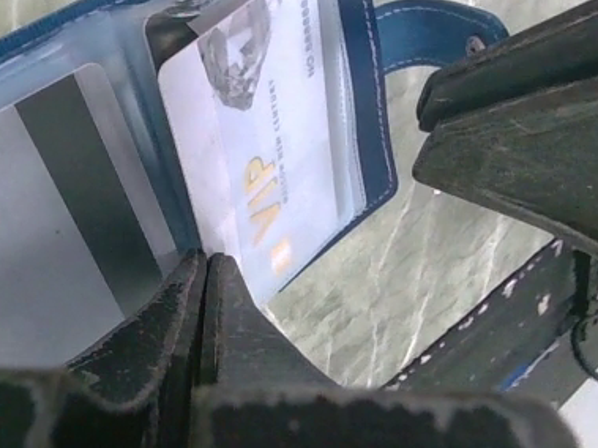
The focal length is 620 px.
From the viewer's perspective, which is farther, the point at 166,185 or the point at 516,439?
the point at 166,185

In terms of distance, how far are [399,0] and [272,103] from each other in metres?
0.062

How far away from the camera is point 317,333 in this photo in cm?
21.6

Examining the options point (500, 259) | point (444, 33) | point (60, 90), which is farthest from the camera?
point (500, 259)

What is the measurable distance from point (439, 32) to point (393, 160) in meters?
0.045

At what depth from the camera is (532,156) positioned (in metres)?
0.120

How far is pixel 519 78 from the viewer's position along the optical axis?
12.8cm

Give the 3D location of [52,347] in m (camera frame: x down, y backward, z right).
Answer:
(0.027, -0.130, -0.053)

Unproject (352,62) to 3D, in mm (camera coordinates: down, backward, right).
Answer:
(-46, -174, 15)

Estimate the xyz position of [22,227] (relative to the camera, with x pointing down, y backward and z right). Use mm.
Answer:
(1, -116, -54)

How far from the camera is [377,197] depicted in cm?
20.7

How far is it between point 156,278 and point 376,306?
11.4cm

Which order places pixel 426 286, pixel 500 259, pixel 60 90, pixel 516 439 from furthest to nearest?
pixel 500 259 → pixel 426 286 → pixel 60 90 → pixel 516 439

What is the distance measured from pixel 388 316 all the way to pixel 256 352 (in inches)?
6.32

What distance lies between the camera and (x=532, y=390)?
1.132ft

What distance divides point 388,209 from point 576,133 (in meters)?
0.108

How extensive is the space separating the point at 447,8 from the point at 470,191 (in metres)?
0.068

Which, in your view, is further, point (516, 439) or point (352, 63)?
point (352, 63)

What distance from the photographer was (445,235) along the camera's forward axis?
0.821 feet

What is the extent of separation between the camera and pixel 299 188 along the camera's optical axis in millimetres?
168

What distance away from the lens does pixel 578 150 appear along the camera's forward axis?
0.382ft

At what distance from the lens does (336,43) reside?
6.36 inches

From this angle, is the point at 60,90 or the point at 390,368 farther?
the point at 390,368
